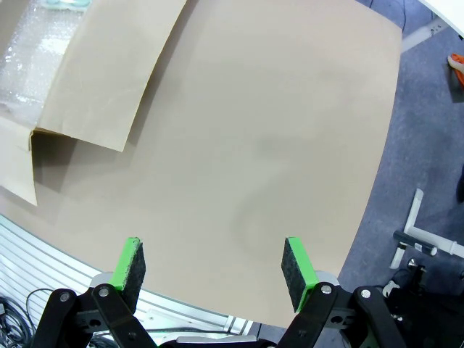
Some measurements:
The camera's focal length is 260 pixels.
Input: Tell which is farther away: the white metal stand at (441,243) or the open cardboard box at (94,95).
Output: The white metal stand
